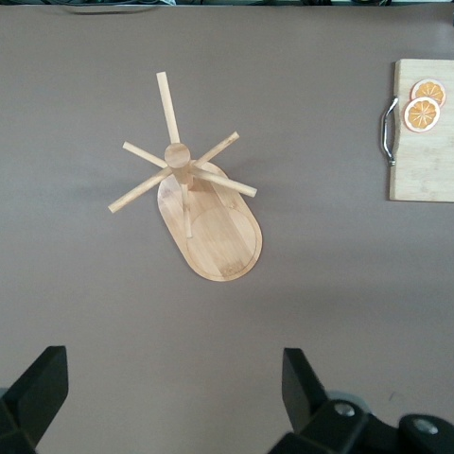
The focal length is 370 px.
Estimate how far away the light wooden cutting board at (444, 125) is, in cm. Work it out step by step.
Physical size ≈ 23.6 cm
Edge pixels: (443, 201), (446, 61)
Apparent size = √((446 − 443)² + (201 − 61)²) = 140 px
Depth = focal length × physical size ÷ apparent size = 370 × 23.6 ÷ 140 = 62.4 cm
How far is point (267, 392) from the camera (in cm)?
65.1
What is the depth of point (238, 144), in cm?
63.2
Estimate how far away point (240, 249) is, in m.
0.631
